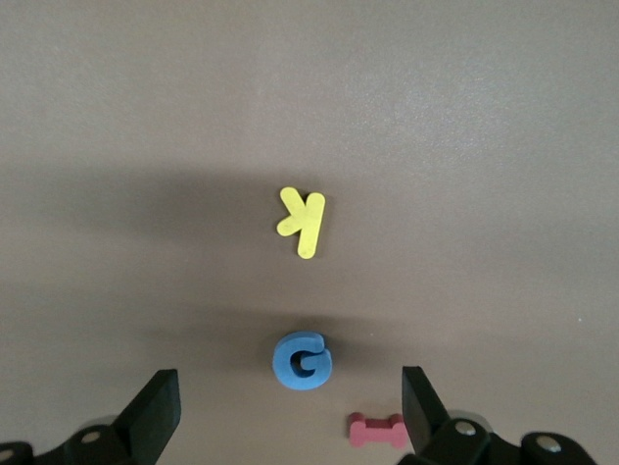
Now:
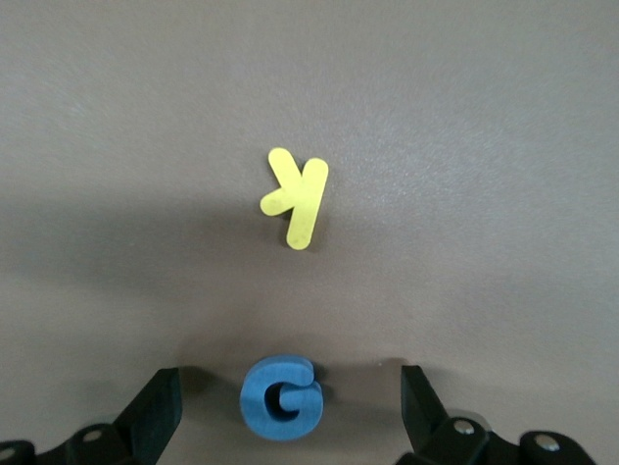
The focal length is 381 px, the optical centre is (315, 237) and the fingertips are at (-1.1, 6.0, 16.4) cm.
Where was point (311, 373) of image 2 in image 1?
[322, 343]
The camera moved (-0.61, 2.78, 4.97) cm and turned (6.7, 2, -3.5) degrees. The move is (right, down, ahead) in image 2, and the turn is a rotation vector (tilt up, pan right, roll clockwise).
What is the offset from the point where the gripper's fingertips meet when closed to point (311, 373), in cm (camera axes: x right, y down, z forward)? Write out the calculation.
Match in image 1: (322, 343)
Lens distortion: small
Without the rotation = (322, 343) rotated by (-6.7, -2, 3.5) degrees = (301, 393)
Disparity in y = 393 - 373 = 20 px
Pixels from centre = 393 - 237 = 156 px
Depth = (focal length · move down - pixels from centre · move ahead) / disparity = (381 · 2.78 - 156 · 4.97) / 20 = (1059.18 - 775.32) / 20 = 283.86 / 20 = 14.2 cm
Right of the camera = (x - centre x) · depth / focal length = (311 - 315) · 14.2 / 381 = -0.1 cm
Down from the camera = (y - centre y) · depth / focal length = (373 - 237) · 14.2 / 381 = 5.1 cm
From the fingertips = (right, down, depth) - fingertips = (-0.1, 5.1, 14.2) - (-1.1, 6.0, 16.4) = (1.0, -0.9, -2.2) cm
Between the fingers? maybe
